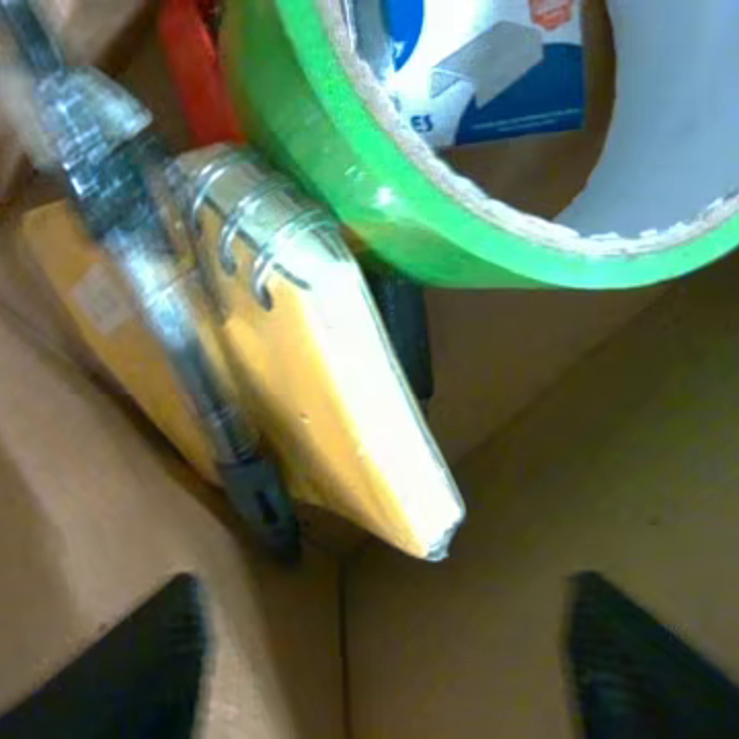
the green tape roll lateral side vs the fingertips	Right
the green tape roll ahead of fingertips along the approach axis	4cm
